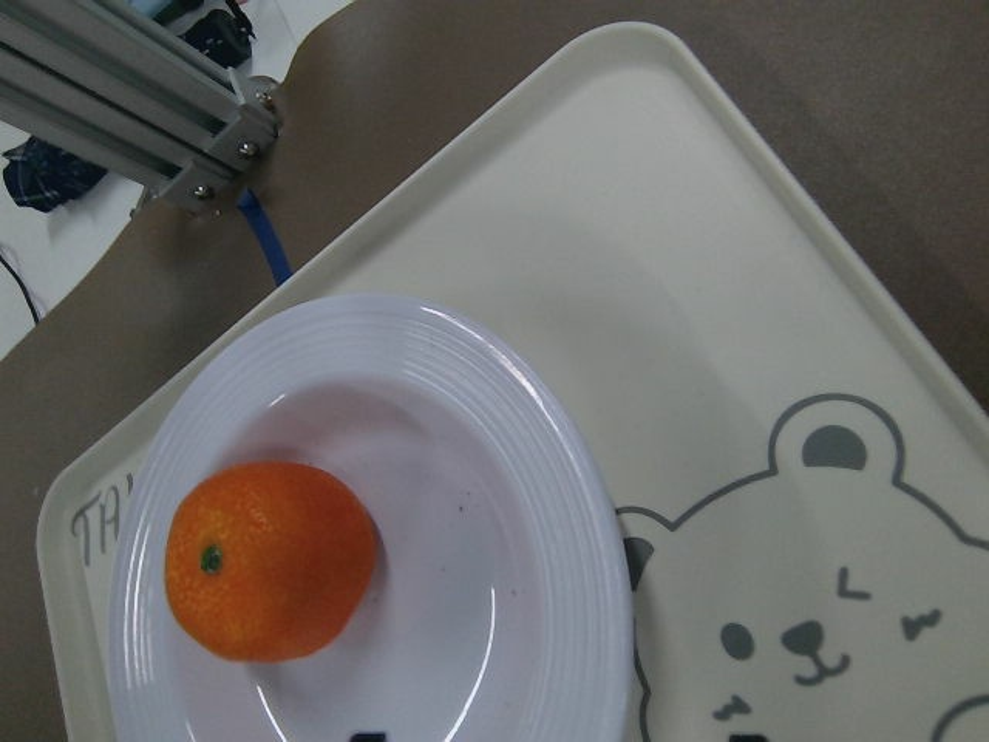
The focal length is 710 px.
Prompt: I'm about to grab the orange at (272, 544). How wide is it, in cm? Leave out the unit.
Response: 7.1

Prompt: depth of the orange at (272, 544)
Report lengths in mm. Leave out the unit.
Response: 235

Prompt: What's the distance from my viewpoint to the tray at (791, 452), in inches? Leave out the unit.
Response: 8.5

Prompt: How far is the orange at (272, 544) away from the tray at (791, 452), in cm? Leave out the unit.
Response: 16.7

